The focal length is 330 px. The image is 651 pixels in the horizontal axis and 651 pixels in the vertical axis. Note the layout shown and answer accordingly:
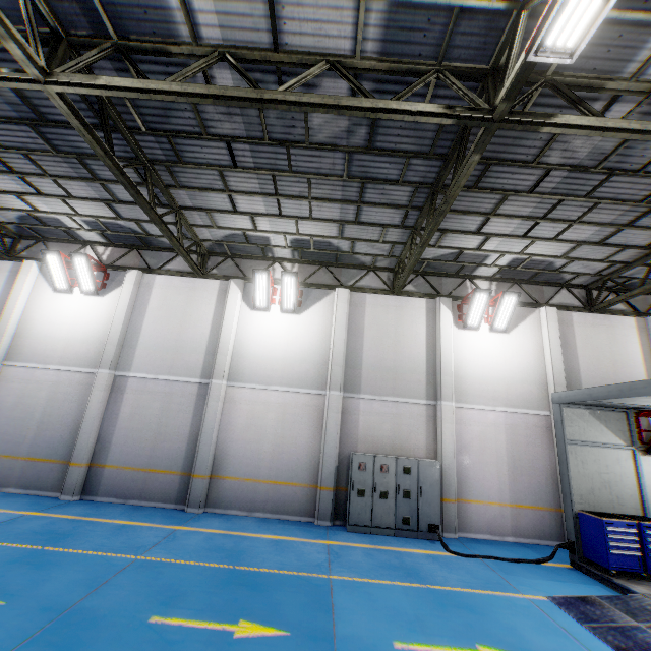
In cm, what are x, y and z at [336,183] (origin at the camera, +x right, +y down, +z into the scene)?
(29, -381, 875)

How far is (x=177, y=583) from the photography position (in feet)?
19.4

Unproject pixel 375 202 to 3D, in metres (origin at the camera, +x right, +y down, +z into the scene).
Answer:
(1.45, -3.52, 9.35)

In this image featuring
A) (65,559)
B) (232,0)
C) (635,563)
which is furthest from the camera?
(635,563)

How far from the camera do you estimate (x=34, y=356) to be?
11.7 meters

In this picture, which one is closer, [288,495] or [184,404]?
[288,495]

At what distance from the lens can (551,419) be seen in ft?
37.2

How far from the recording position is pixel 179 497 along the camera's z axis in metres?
10.5

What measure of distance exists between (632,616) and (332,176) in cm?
1102

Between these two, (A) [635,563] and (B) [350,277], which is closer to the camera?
(A) [635,563]

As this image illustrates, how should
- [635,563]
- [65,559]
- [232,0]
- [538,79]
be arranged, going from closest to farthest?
1. [232,0]
2. [538,79]
3. [65,559]
4. [635,563]

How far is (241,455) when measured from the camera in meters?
10.9

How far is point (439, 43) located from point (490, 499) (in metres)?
12.1

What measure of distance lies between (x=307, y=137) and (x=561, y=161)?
5.81m

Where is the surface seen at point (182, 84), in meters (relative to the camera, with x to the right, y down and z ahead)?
(-2.39, -4.02, 5.44)

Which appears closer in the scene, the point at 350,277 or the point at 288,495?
the point at 288,495

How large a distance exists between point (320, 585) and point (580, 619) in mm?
4749

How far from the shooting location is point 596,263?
37.3 feet

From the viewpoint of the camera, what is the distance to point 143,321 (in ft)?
39.9

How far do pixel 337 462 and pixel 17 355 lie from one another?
12.0 m

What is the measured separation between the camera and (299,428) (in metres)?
11.1

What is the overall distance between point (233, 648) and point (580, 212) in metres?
12.0

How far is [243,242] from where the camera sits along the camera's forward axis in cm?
1212
